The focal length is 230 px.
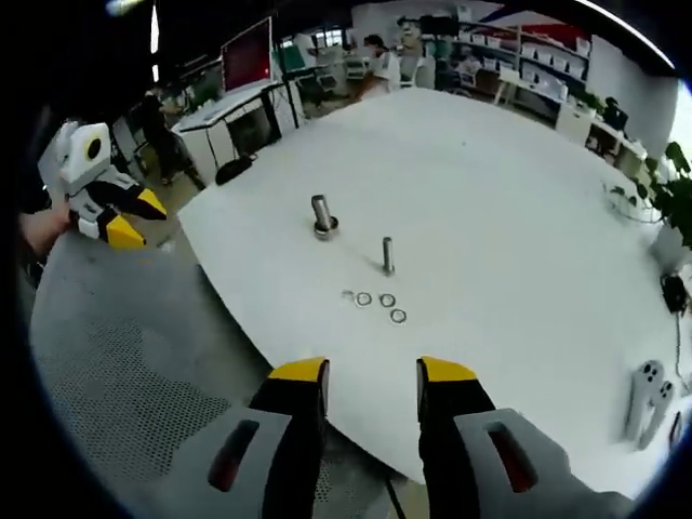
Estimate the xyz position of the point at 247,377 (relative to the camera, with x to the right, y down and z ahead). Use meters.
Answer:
(-0.137, 0.140, 0.224)

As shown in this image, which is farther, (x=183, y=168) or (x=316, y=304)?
(x=183, y=168)

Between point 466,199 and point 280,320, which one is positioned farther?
point 466,199

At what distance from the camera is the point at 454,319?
0.24 m

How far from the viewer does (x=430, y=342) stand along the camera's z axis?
0.742ft

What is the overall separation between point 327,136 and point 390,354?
0.56 metres

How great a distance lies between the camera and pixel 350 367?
22.0cm

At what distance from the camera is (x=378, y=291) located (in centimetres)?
27.0

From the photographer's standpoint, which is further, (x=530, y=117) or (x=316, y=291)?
(x=530, y=117)

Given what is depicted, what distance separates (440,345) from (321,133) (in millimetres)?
612

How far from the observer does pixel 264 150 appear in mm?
568

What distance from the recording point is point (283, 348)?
23.8 centimetres

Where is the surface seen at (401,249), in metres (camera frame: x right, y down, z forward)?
(0.054, -0.016, 0.304)

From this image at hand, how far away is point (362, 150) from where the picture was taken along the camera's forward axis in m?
0.48

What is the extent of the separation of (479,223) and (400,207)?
0.421ft

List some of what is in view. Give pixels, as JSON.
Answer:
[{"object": "grey mesh chair", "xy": [119, 368]}]

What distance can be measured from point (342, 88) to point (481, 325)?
335.5cm

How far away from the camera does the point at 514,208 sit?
332 millimetres
